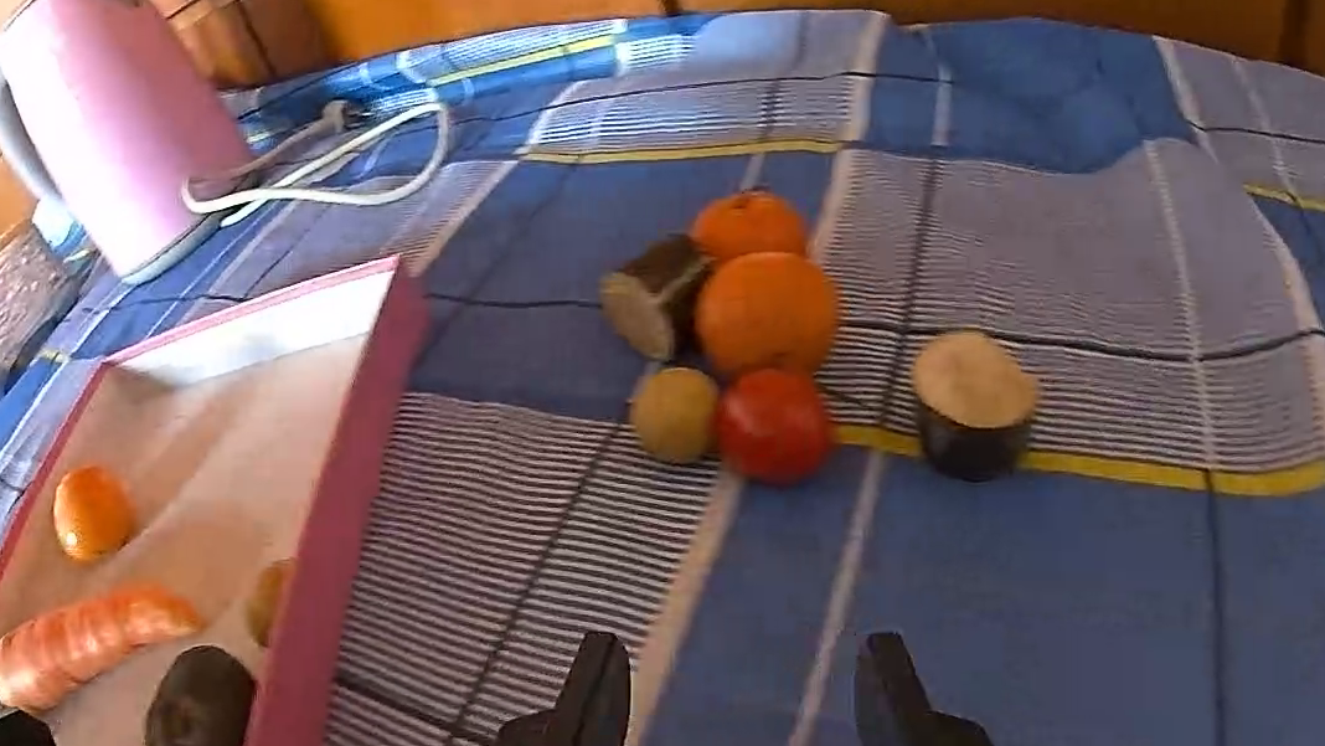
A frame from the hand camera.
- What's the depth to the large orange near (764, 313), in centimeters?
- 21.1 centimeters
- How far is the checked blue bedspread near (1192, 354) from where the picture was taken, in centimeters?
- 20.7 centimeters
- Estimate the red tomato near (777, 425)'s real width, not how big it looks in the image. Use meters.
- 0.031 meters
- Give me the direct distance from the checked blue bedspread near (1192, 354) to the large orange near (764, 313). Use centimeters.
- 13.5 centimeters
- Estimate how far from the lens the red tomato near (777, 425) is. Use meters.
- 0.194 meters
